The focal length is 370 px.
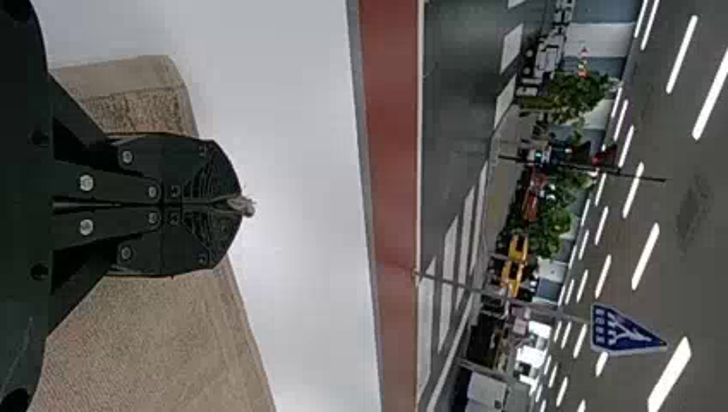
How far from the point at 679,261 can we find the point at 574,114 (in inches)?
166.51

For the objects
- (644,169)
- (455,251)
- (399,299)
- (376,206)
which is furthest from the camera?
(644,169)

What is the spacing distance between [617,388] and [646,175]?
3934 millimetres

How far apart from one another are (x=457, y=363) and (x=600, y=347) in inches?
219.97

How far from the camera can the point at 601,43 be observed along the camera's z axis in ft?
40.749

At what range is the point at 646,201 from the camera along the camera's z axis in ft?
21.926

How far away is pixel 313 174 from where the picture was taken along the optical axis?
0.370 meters

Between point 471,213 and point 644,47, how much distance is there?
27.004ft

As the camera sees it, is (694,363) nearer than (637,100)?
Yes

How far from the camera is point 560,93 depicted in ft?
26.169

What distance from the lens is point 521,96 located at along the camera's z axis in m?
7.896

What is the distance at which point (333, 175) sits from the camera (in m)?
0.403

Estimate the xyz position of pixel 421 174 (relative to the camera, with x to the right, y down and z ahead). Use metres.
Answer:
(0.520, -0.274, 3.383)

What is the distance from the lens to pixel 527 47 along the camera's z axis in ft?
26.597

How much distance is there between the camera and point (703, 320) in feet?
12.310

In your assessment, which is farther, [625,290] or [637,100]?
[637,100]

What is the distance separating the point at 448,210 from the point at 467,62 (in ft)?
5.575

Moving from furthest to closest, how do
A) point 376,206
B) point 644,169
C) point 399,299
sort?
point 644,169 → point 399,299 → point 376,206

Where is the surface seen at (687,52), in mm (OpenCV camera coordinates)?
(5389, -2537, 6141)

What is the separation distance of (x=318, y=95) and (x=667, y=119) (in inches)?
325.82

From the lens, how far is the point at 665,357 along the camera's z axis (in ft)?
14.593

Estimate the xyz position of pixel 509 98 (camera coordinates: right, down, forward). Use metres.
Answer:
(2.865, -2.094, 7.328)

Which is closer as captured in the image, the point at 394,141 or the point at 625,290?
the point at 394,141
